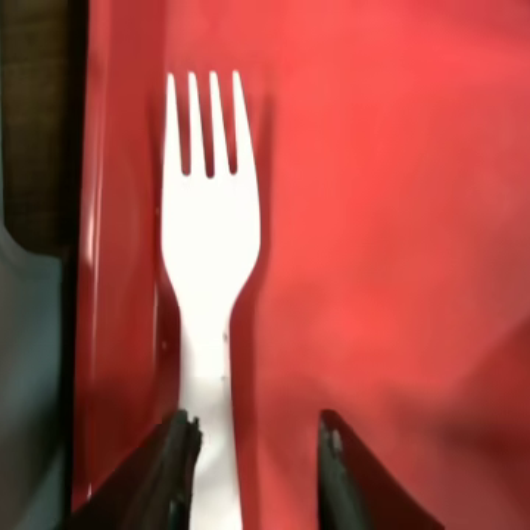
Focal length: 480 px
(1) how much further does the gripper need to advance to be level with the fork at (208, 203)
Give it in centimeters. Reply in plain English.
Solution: Moving straight along its axis, the tool tip reaches the level of the fork at (208, 203) after 4.4 centimeters.
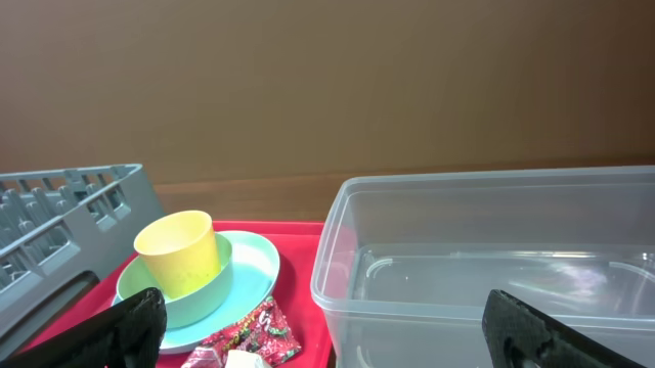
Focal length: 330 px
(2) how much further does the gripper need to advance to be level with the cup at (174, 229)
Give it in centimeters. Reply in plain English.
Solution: Moving straight along its axis, the tool tip reaches the level of the cup at (174, 229) after 22.2 centimeters.
